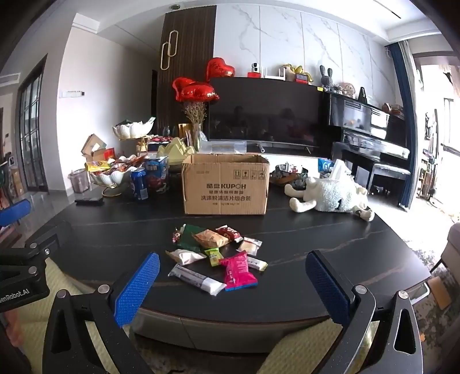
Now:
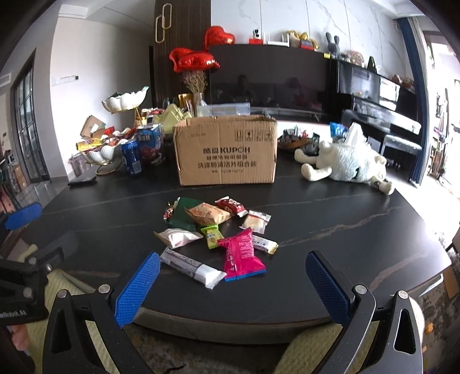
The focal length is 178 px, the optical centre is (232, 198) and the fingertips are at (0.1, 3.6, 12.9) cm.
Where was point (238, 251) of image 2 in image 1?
[236, 268]
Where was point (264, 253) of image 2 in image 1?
[256, 270]
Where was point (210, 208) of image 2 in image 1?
[213, 234]
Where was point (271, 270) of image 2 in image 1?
[262, 283]
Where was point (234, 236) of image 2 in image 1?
[232, 256]
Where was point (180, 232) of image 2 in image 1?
[188, 252]
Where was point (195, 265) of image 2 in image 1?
[201, 278]
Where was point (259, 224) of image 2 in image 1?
[252, 248]
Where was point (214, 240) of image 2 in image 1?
[216, 259]
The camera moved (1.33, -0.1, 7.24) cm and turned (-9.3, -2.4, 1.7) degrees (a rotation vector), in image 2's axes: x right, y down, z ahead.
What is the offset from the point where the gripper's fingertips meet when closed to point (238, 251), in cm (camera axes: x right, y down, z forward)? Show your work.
Match in image 1: (236, 268)
Lens distortion: too large to triangulate
Estimated depth ≈ 23.7 cm
Right of the camera ≈ 0.8 cm
Down from the camera ≈ 7.4 cm
Offset = (right, down, depth) - fingertips = (0.8, 7.4, 23.7) - (0.1, 3.6, 12.9) = (0.7, 3.8, 10.8) cm
Would closing now pinch that exact spot? no
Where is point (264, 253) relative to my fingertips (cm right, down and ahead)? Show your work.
Match in image 1: (256, 270)
Lens distortion: too large to triangulate
Estimated depth ≈ 26.3 cm
Right of the camera ≈ 4.9 cm
Down from the camera ≈ 8.6 cm
Offset = (right, down, depth) - fingertips = (4.9, 8.6, 26.3) - (0.1, 3.6, 12.9) = (4.8, 5.0, 13.4) cm
Would closing now pinch that exact spot? no
